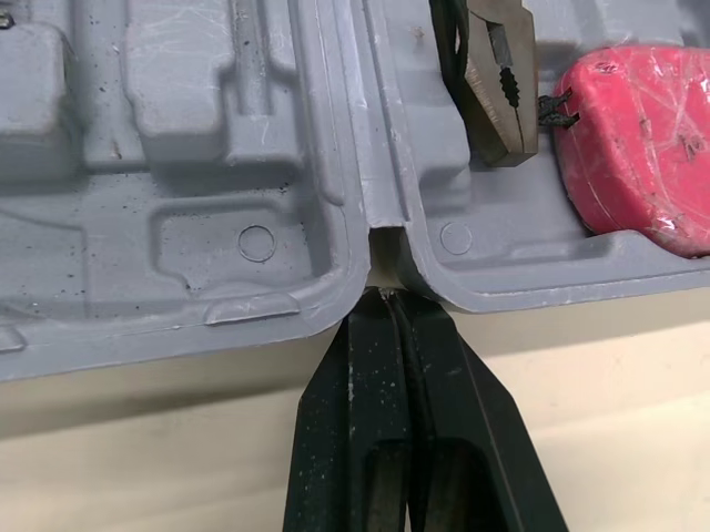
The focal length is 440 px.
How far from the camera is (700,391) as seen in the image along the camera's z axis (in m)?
0.125

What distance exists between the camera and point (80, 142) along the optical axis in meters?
0.088

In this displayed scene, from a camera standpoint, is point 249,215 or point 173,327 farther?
point 249,215

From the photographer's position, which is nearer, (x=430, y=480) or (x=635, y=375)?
(x=430, y=480)

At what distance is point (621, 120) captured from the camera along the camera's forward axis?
10.6 cm

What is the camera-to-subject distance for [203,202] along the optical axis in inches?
3.80

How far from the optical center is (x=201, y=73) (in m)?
0.084

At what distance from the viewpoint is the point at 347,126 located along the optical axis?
87 millimetres

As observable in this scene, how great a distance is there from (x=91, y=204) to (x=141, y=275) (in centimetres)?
1.9

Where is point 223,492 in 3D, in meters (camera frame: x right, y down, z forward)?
(-0.029, 0.050, 0.095)

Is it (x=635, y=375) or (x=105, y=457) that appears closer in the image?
(x=105, y=457)

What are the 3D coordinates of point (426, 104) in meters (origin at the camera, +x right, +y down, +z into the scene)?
(0.016, -0.036, 0.097)

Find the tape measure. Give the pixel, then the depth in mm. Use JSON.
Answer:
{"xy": [638, 144], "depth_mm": 105}

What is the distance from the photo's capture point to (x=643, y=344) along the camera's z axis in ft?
0.404

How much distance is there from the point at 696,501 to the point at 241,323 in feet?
0.438

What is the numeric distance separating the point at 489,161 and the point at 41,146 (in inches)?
3.74

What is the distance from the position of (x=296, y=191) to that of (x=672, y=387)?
12.0 cm

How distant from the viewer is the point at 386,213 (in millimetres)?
83
